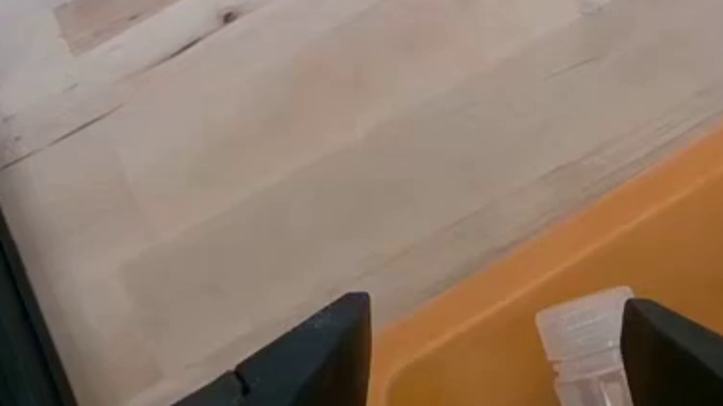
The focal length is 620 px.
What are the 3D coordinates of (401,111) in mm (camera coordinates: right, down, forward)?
(16, -34, 233)

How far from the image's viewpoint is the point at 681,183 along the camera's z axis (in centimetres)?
20.5

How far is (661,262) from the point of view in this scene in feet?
0.662

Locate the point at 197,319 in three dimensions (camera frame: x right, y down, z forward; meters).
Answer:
(-0.059, 0.043, 0.237)

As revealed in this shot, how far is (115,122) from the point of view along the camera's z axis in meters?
0.259

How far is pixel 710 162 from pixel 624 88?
41mm

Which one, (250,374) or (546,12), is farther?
(546,12)

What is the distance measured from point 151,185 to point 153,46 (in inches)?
2.24

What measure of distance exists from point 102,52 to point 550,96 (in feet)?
0.588

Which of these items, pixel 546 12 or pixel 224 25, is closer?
pixel 546 12

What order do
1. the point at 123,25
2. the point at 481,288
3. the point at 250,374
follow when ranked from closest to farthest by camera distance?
the point at 250,374
the point at 481,288
the point at 123,25

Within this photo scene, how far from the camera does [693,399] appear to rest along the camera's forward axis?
0.075 m

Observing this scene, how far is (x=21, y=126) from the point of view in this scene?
268 mm

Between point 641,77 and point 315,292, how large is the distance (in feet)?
0.468

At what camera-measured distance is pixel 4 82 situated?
0.898ft

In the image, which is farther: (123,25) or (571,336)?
(123,25)

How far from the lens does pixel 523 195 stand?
21.7 centimetres

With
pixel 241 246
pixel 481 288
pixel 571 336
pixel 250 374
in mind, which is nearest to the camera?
pixel 250 374

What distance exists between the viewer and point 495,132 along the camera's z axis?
8.80 inches

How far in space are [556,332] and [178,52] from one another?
181 mm

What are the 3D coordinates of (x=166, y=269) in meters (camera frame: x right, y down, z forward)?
(-0.072, 0.025, 0.243)

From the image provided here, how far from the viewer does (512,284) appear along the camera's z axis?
0.697 feet

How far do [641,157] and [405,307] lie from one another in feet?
0.329
